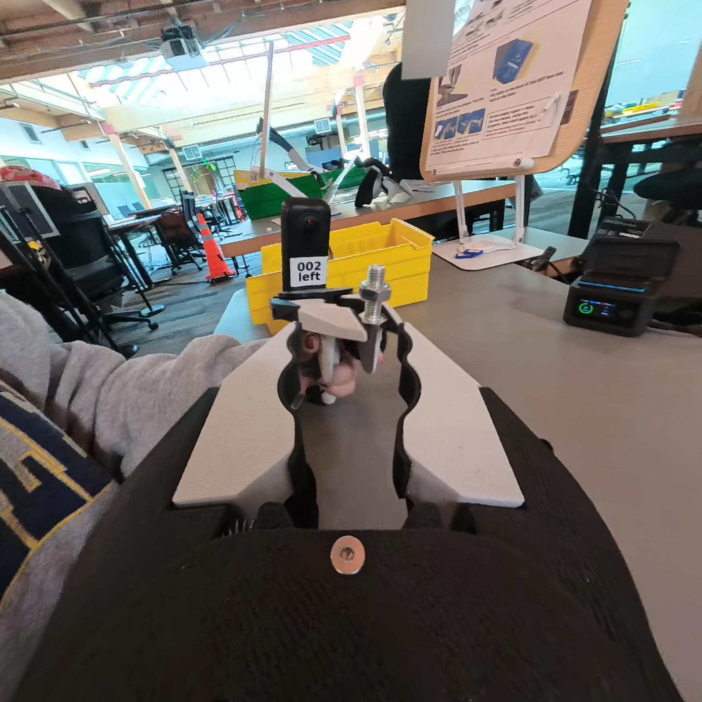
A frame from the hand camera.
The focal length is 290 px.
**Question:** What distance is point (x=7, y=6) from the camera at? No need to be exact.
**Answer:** 359 centimetres.

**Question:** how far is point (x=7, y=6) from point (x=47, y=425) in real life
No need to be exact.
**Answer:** 671 centimetres.

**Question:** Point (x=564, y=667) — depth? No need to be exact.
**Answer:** 4 centimetres.

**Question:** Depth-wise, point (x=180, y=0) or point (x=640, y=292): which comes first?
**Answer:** Point (x=640, y=292).

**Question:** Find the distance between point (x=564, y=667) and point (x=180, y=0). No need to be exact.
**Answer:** 637 centimetres.

